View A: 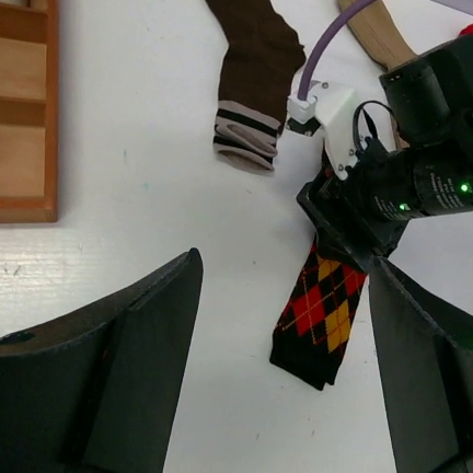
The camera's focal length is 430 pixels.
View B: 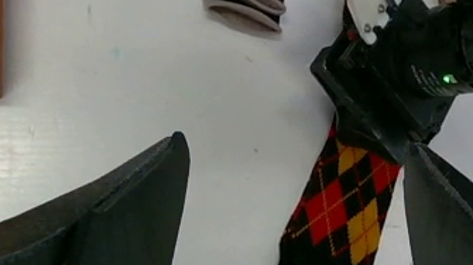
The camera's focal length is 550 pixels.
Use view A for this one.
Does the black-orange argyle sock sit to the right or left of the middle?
right
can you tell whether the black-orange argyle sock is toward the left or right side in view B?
right
